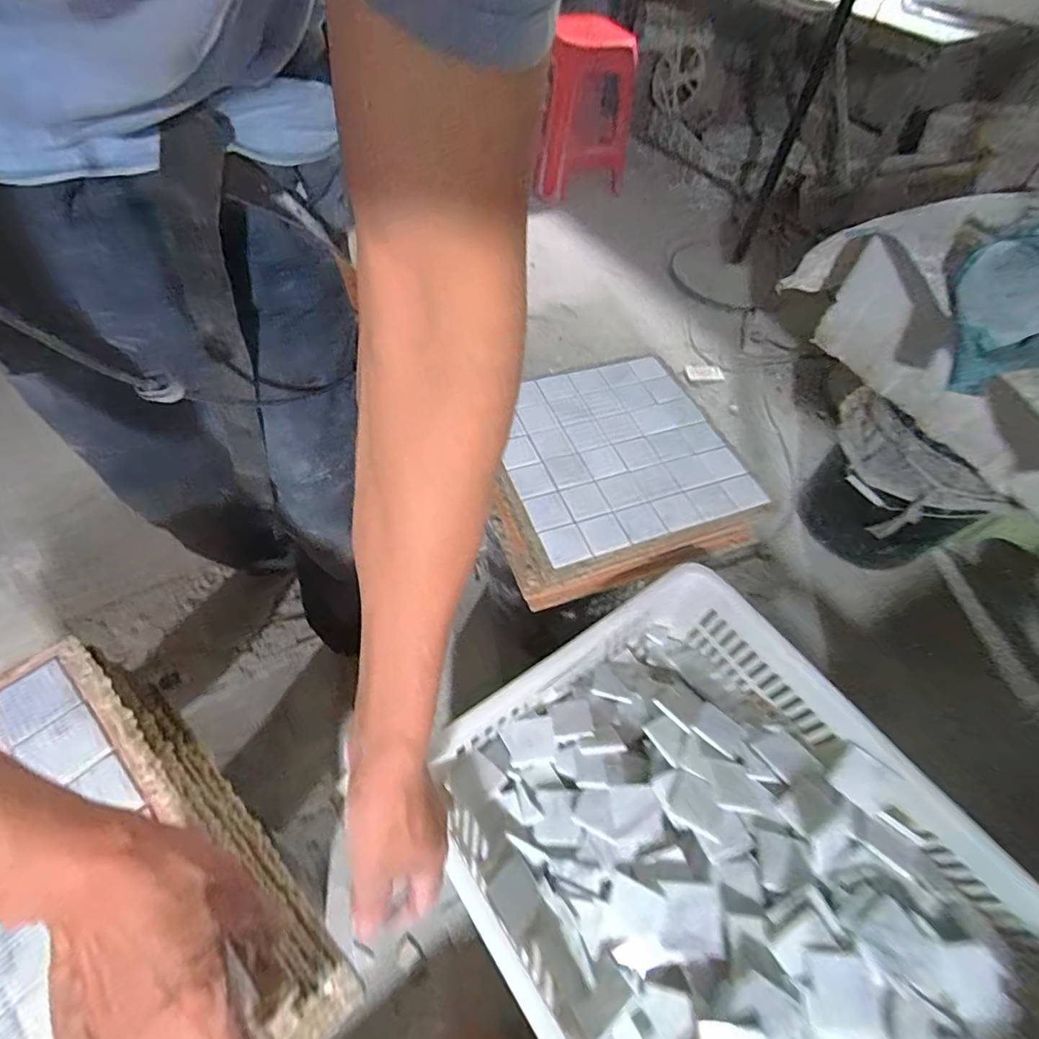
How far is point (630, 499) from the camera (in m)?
0.671
